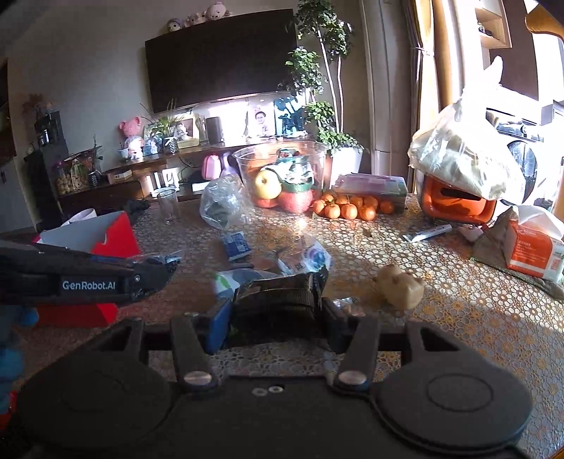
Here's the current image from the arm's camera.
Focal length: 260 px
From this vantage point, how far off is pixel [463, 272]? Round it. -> 0.36 meters
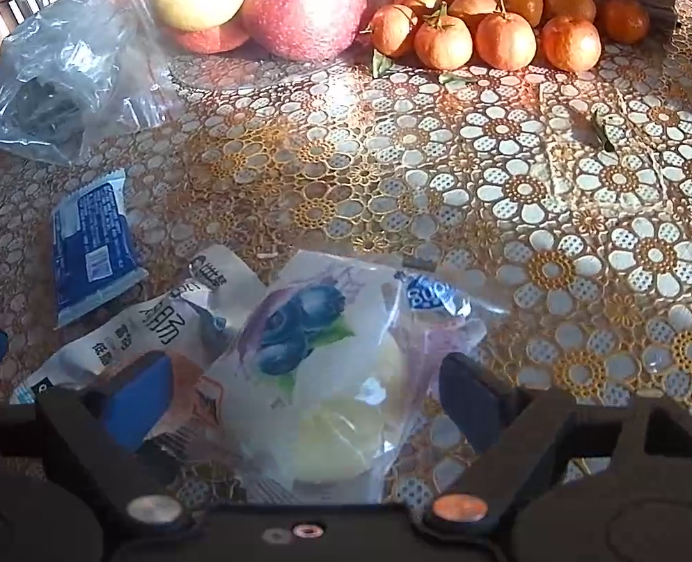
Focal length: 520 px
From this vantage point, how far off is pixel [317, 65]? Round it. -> 0.32 meters
